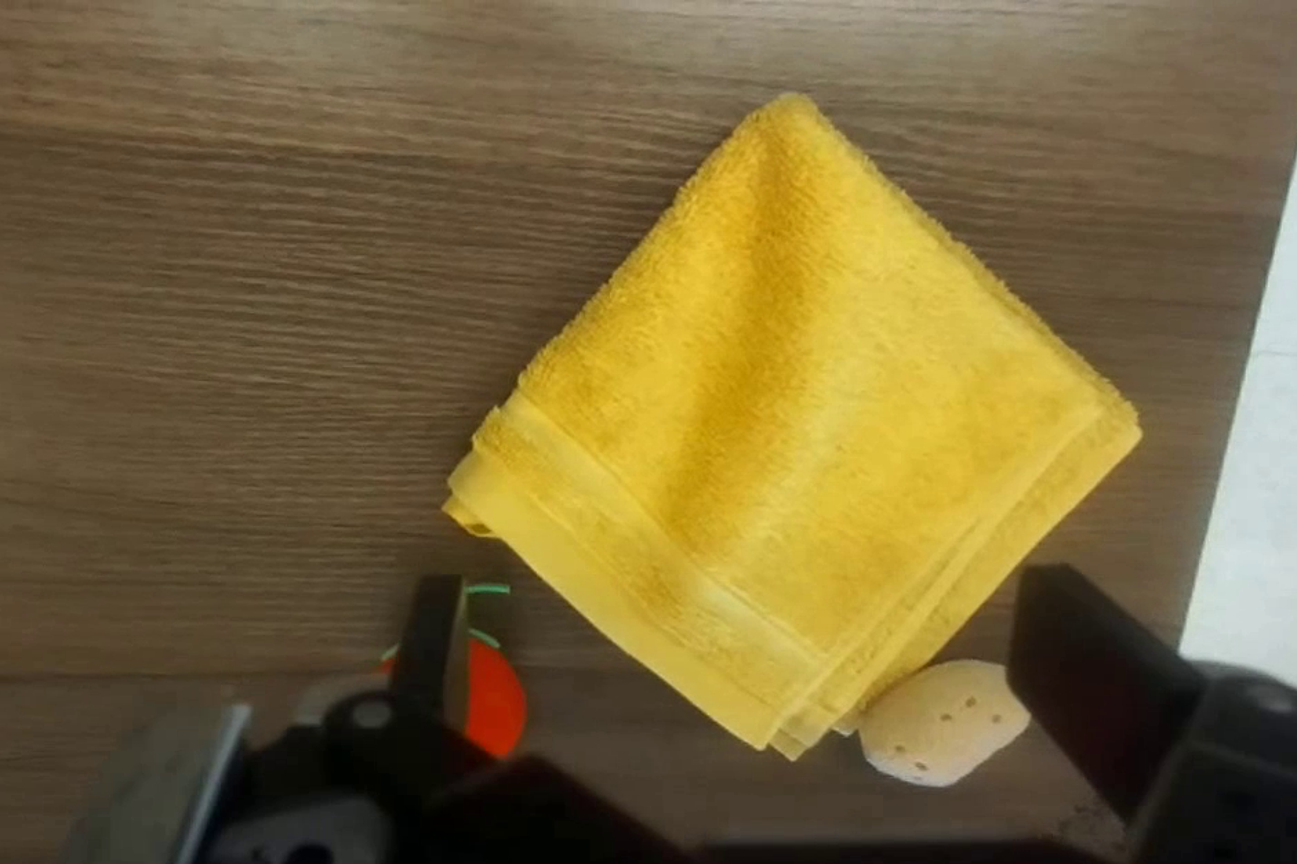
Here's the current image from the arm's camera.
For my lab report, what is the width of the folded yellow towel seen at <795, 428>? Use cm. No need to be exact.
Approximately 18 cm.
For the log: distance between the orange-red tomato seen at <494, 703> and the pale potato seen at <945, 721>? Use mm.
roughly 166 mm
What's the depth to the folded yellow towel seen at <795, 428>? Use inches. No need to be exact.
I'd say 13 in.
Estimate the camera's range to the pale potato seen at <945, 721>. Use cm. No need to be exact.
It's 37 cm away.
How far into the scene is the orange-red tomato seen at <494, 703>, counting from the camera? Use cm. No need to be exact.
Around 37 cm.
